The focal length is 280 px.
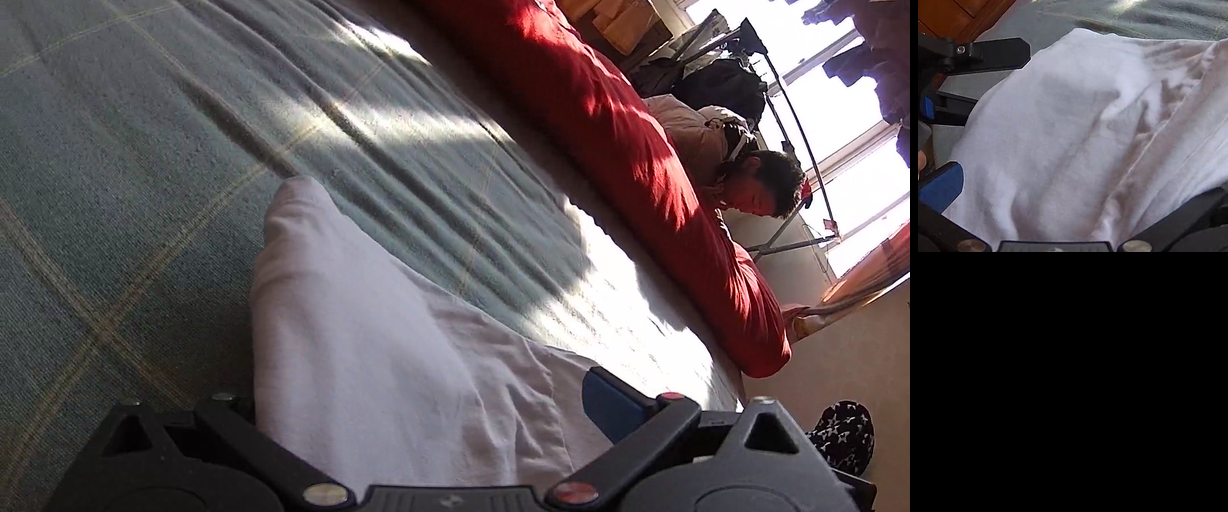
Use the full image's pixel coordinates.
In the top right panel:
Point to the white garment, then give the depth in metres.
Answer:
(1102, 136), 0.167 metres

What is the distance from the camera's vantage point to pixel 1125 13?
0.34 m

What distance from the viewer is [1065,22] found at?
1.483 feet

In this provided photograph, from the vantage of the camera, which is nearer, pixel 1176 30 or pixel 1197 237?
pixel 1197 237

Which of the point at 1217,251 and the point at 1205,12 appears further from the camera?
the point at 1205,12

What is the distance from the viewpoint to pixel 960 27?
0.82 meters

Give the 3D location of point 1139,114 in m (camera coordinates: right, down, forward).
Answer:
(0.040, -0.007, 0.167)

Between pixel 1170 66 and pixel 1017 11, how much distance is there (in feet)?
2.12

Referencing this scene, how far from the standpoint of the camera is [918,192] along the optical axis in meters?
0.09

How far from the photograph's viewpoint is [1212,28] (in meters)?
0.23

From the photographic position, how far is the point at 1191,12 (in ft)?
0.86

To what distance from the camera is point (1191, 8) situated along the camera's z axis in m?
0.27

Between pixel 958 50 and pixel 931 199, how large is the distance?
8.7 cm

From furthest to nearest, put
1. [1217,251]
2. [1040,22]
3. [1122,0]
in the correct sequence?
[1040,22] → [1122,0] → [1217,251]

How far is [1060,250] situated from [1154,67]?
0.16 m

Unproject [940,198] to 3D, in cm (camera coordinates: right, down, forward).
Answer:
(-5.4, 3.1, 10.5)

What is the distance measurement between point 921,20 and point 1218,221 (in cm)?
93.8

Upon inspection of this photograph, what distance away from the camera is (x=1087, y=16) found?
409 mm
